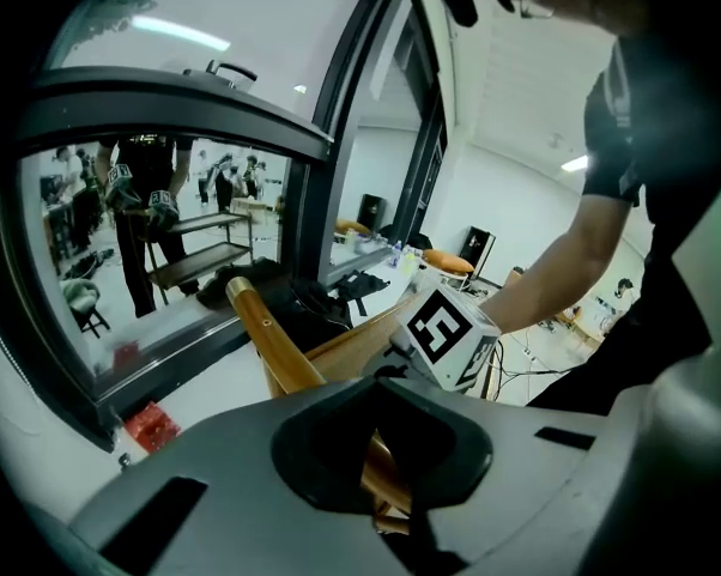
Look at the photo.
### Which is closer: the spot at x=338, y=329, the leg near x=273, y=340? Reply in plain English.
Between the spot at x=338, y=329 and the leg near x=273, y=340, the one that comes first in depth is the leg near x=273, y=340.

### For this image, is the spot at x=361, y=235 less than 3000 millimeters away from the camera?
Yes

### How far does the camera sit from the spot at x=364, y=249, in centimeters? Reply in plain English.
Looking through the camera, the spot at x=364, y=249 is about 177.5 centimeters away.

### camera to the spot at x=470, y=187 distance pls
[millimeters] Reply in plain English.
The depth of the spot at x=470, y=187 is 2923 millimeters.

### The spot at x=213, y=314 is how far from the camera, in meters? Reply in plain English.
The spot at x=213, y=314 is at a depth of 0.592 meters.

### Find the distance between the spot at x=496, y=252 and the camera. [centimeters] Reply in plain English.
The distance from the camera to the spot at x=496, y=252 is 314.8 centimeters.

